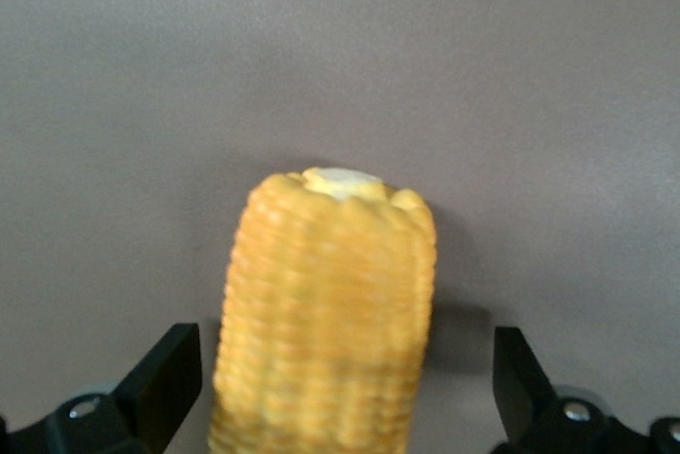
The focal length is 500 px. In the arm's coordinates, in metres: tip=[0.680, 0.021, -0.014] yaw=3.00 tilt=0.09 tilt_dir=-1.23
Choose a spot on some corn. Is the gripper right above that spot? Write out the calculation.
Corn: pixel (327, 309)
Spot straight below the gripper: (351, 338)
Gap right in the image ≈ 0.000 m
Gap up in the image ≈ 0.026 m
Image right, in the arm's axes = (cos(yaw), sin(yaw)) = (cos(3.00), sin(3.00)) = (-0.990, 0.141)
Image up, in the arm's axes = (-sin(yaw), cos(yaw)) = (-0.141, -0.990)
Move = gap right × image right + gap up × image up = 0.000 × (-0.990, 0.141) + 0.026 × (-0.141, -0.990) = (-0.004, -0.026) m
Goal = tip + move = (0.680, 0.021) + (-0.004, -0.026) = (0.676, -0.005) m
Length of the move = √((-0.004)² + (-0.026)²) = 0.026 m
Lined up (within 0.02 m)? 0.026 ≥ 0.02, so no
